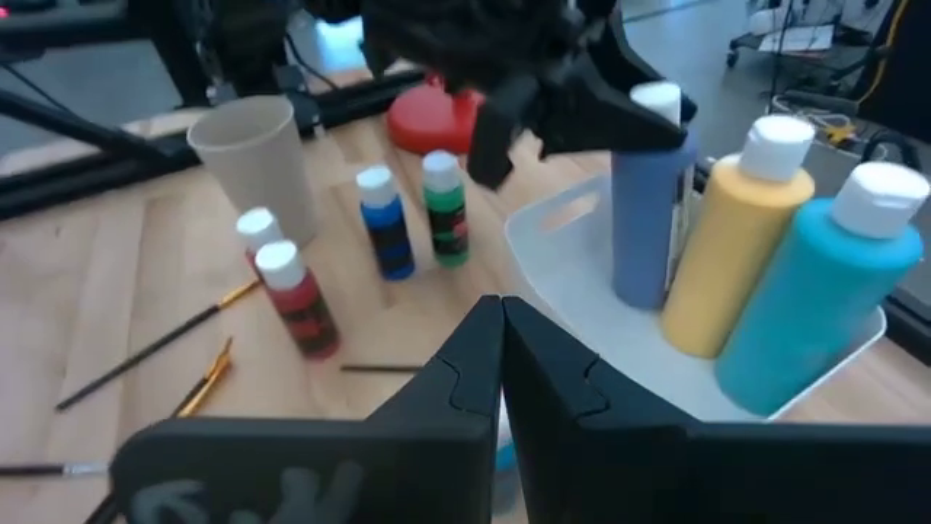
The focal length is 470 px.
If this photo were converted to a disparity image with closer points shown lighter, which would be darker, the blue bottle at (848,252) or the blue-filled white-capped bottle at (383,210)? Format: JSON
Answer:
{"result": "the blue-filled white-capped bottle"}
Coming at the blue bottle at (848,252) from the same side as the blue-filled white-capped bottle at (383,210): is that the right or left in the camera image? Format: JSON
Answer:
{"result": "left"}
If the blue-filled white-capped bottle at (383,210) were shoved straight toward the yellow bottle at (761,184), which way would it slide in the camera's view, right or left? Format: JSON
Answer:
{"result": "right"}
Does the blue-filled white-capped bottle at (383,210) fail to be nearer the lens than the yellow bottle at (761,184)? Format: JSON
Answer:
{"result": "yes"}
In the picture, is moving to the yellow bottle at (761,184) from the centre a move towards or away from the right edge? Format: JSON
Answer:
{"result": "towards"}
